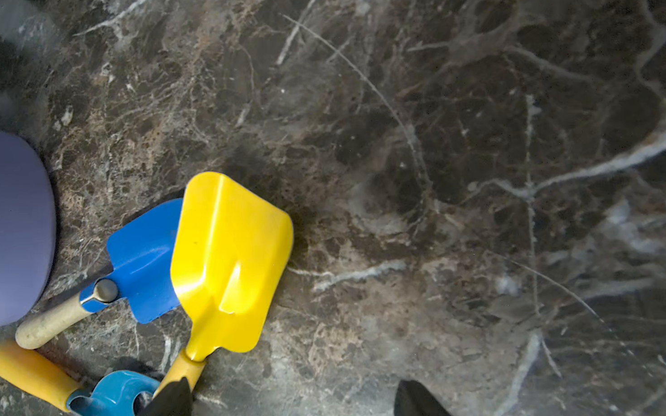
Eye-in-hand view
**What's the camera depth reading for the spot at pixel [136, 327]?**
0.194 m.

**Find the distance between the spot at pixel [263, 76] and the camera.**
0.174 m.

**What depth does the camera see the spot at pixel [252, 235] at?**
0.153 m.

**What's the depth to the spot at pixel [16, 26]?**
0.248 m.

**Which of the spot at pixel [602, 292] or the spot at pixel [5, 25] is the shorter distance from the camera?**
The spot at pixel [602, 292].

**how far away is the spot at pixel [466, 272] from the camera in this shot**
0.143 m.

